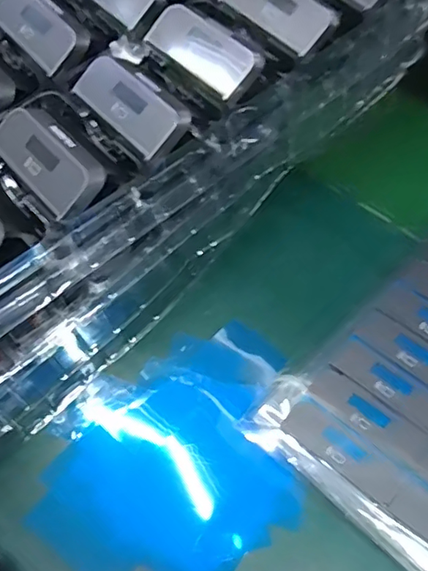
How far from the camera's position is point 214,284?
372 millimetres

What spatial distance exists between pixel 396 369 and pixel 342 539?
4.25 inches

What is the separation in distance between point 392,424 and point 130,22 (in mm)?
296

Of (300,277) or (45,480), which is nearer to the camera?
(45,480)

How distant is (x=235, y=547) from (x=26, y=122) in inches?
10.28

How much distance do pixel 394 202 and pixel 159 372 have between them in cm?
38.3

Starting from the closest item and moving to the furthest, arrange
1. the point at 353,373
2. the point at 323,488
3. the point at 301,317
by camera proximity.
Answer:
the point at 323,488, the point at 353,373, the point at 301,317

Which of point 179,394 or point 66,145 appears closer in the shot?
point 66,145

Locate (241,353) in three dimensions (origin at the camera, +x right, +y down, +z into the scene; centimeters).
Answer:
(1.8, 4.6, 33.9)

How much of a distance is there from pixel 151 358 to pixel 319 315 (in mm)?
118

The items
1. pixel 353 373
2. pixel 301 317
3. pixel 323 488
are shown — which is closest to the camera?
pixel 323 488

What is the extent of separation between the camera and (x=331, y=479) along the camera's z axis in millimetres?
282

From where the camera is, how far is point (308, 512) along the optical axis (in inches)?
10.97

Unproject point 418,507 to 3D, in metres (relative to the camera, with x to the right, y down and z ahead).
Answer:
(0.115, 0.124, 0.274)

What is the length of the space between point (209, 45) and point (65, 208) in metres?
0.14

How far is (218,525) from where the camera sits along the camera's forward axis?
27.6 centimetres

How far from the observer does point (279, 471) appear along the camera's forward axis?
0.942 feet

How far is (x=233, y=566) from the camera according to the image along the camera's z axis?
10.52 inches

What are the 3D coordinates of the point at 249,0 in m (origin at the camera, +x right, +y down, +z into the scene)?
(0.022, -0.176, 0.351)

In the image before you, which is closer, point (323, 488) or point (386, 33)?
point (323, 488)

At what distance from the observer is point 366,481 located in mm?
282

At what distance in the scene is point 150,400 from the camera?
12.71 inches

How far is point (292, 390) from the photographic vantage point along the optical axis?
1.024 ft
